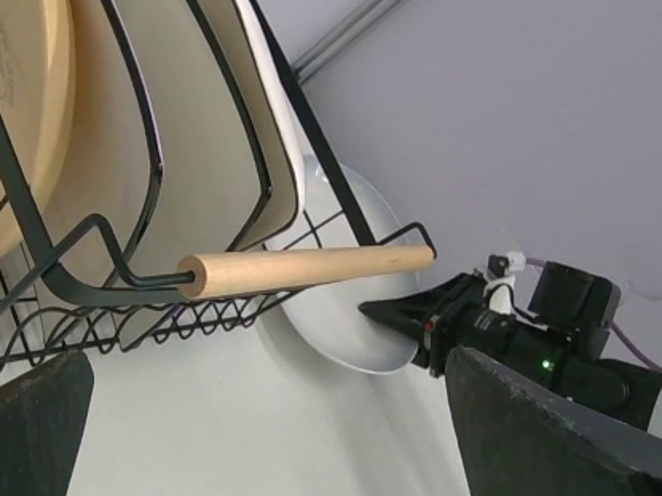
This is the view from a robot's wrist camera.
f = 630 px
true distance the tan round plate seen at (31,58) to the white round plate seen at (338,332): 47 centimetres
further back: the white round plate seen at (338,332) or the tan round plate seen at (31,58): The white round plate
measured depth of the point at (157,7): 30 centimetres
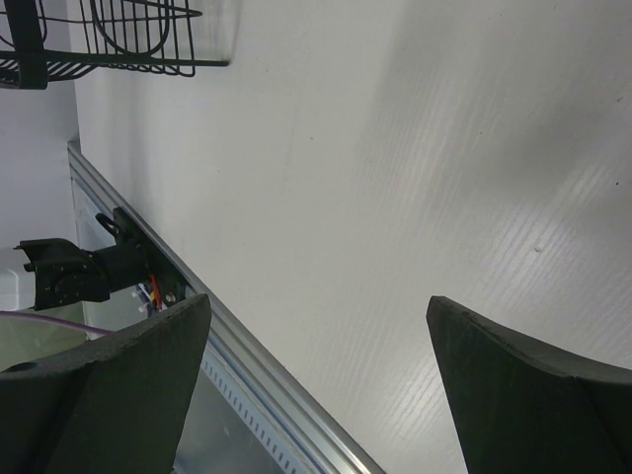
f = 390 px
true distance the point at (127,252) to the point at (101,146): 18 centimetres
further back: the point at (544,87) or the point at (325,340): The point at (325,340)
measured depth of the point at (418,411): 28 centimetres
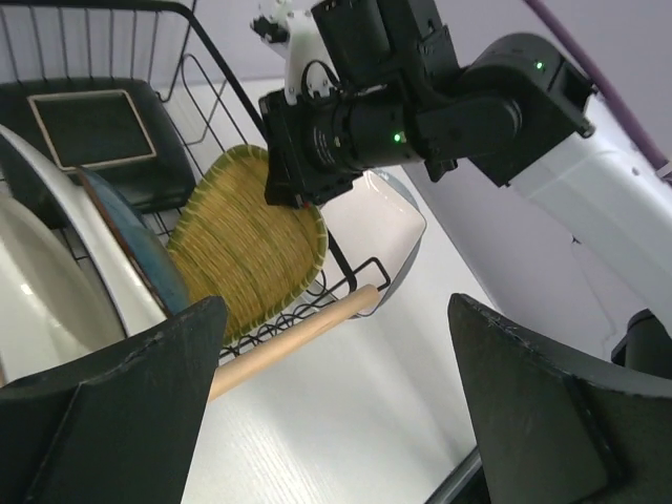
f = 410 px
true distance the black-rimmed teal square plate seen at (92,129) to the mustard ribbed plate seen at (245,252): 23 centimetres
further back: the white square dish seen at (387,215) or the black-rimmed teal square plate seen at (92,129): The white square dish
measured depth of the point at (133,114): 50 centimetres
